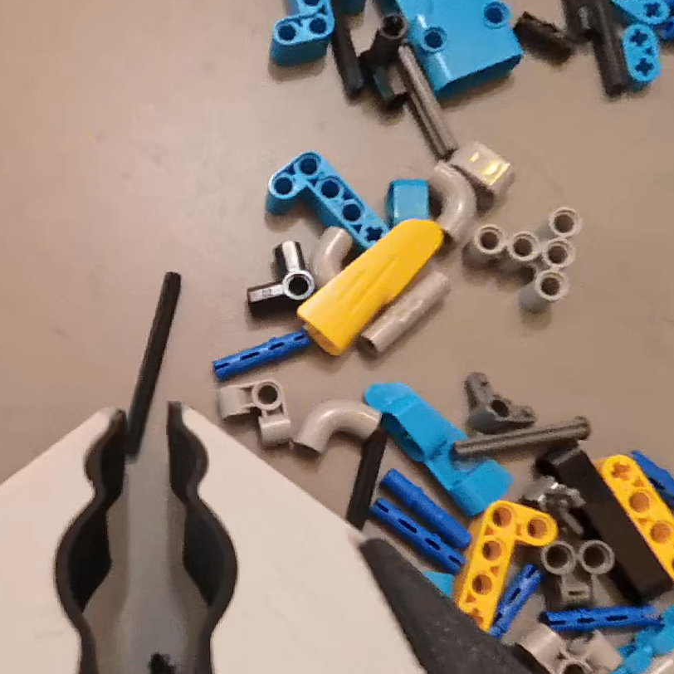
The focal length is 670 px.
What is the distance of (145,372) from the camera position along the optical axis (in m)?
0.161

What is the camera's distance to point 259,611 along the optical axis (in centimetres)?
7.9

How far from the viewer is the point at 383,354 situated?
0.178 meters

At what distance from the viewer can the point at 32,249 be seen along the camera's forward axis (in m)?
0.169
